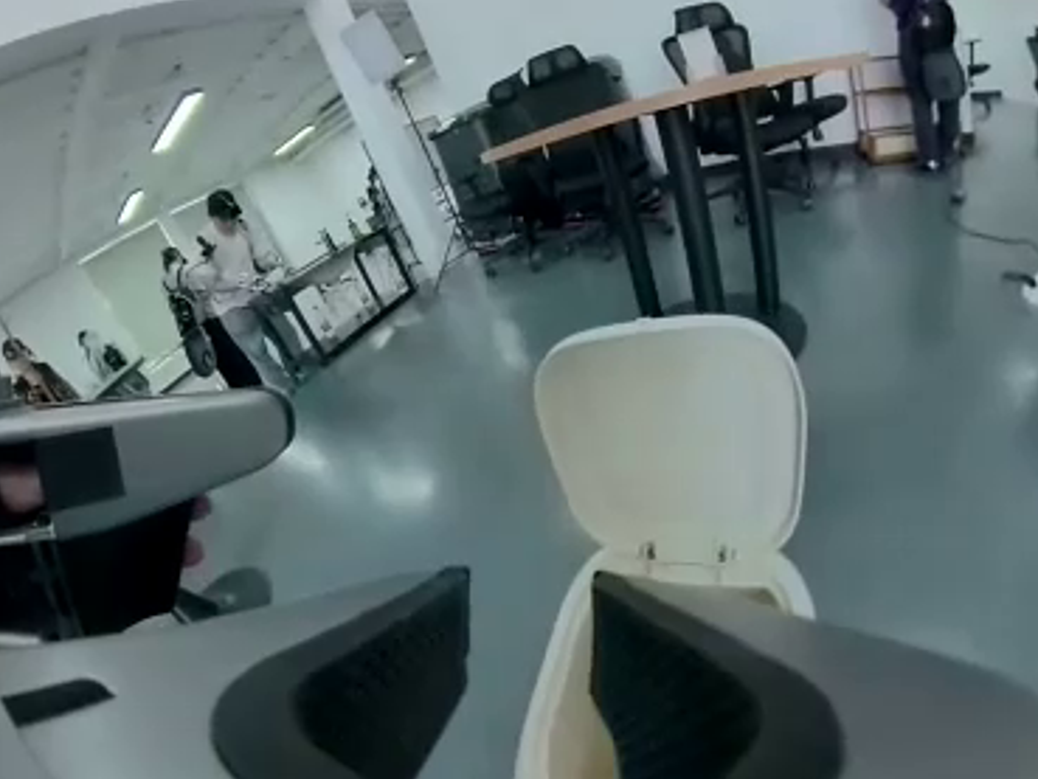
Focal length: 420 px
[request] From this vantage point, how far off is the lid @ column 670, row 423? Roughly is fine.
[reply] Maybe 29 centimetres.
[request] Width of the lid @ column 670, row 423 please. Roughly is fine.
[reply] Maybe 19 centimetres.
